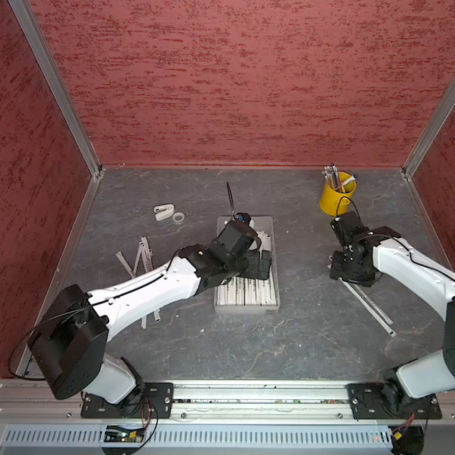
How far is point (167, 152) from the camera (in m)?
1.224
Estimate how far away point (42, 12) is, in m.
0.846
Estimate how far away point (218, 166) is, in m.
1.265
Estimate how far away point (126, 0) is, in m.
0.818
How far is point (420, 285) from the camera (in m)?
0.535
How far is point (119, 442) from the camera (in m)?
0.734
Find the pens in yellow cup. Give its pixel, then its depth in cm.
(330, 173), 97.7 cm
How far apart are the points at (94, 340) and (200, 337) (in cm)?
48.2
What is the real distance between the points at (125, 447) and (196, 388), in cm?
18.4
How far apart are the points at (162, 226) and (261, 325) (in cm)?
44.3
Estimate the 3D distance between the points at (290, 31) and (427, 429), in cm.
100.2
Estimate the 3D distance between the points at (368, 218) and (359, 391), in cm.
53.0
